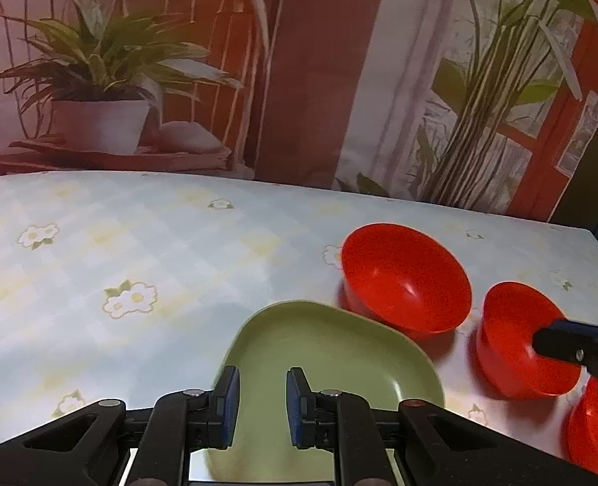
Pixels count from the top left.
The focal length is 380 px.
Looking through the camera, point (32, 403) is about 20.6 centimeters away.
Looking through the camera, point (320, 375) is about 26.3 centimeters away.
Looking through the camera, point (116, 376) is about 24.1 centimeters away.
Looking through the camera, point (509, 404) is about 28.3 centimeters away.
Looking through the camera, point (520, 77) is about 42.4 centimeters away.
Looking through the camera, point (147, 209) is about 38.5 centimeters away.
